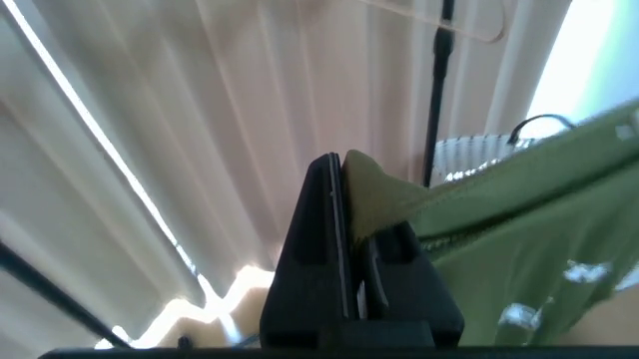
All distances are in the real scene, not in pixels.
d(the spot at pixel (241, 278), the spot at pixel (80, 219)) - 54 cm.
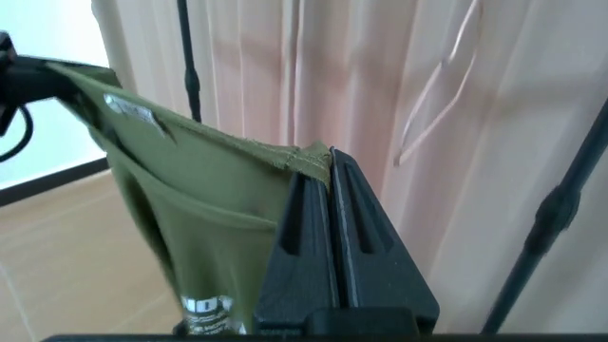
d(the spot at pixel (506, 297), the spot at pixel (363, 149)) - 45 cm.
